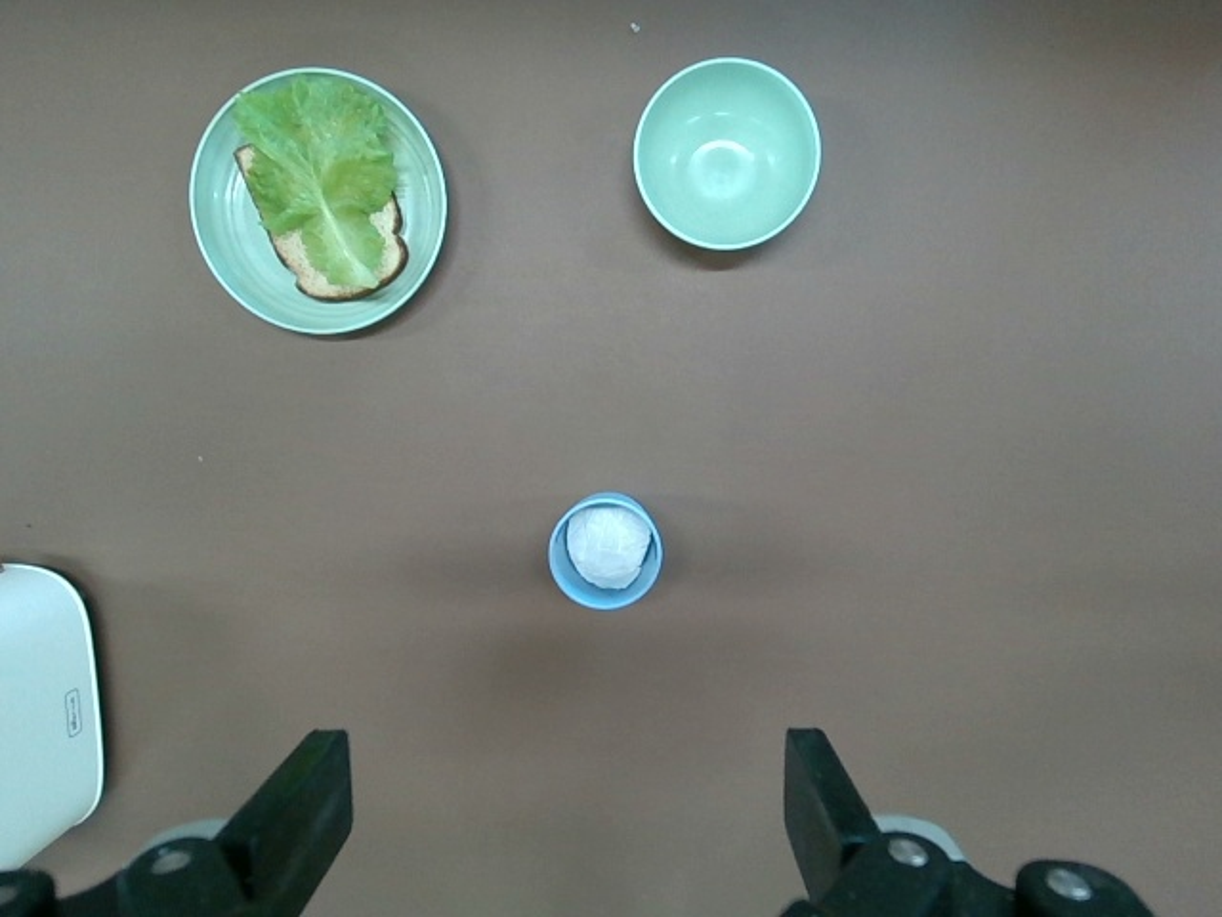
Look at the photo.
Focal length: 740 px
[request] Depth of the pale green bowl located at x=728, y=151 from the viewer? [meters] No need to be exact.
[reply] 0.57m
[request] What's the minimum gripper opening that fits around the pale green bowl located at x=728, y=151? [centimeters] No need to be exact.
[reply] 13cm
